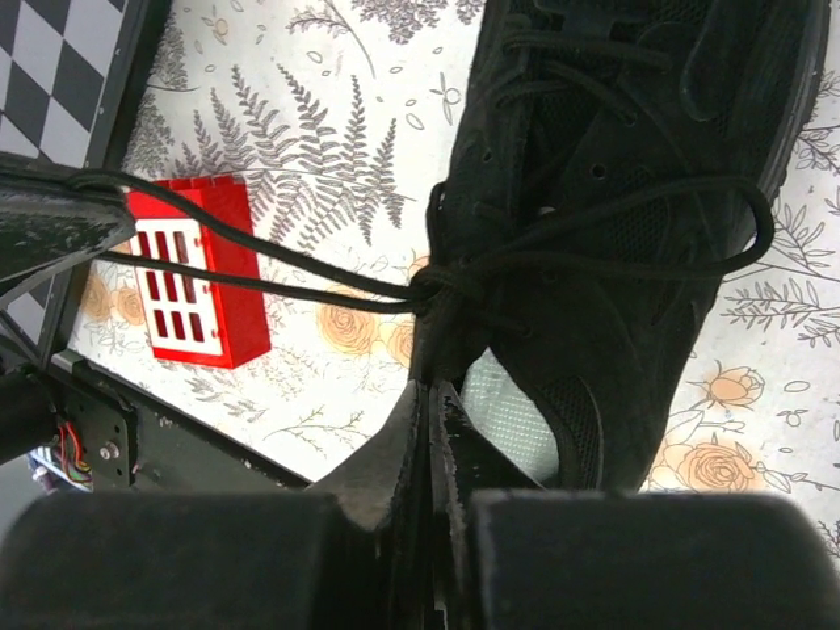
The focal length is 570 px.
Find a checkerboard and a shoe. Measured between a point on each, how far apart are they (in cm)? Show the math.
Checkerboard: pixel (0, 72), depth ≈ 33.5 cm
Shoe: pixel (642, 97), depth ≈ 14.2 cm
Difference in the image plane ≈ 32.5 cm
Depth difference = 33.5 - 14.2 = 19.3 cm
Total distance = √(difference in the image plane² + depth difference²) = √(32.5² + 19.3²) = 37.8 cm
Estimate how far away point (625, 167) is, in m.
0.15
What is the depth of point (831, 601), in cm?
3.0
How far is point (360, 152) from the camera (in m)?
0.27
